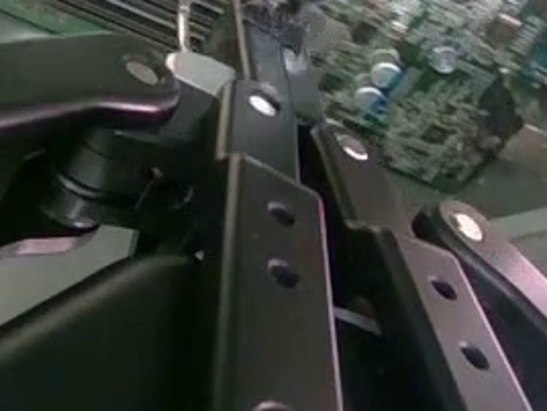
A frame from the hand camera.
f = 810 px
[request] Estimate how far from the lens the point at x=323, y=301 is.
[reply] From where the picture was taken, the point at x=323, y=301 is about 8.7 centimeters away.
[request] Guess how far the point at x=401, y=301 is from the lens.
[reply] Along the camera's viewing axis, the point at x=401, y=301 is 9.5 centimeters out.
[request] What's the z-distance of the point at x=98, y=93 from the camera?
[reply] The point at x=98, y=93 sits 10.4 centimeters from the camera.
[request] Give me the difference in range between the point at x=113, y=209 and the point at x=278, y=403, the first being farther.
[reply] From the viewpoint, the point at x=113, y=209 is farther than the point at x=278, y=403 by approximately 4.1 centimeters.
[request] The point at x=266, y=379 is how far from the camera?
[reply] The point at x=266, y=379 sits 7.3 centimeters from the camera.
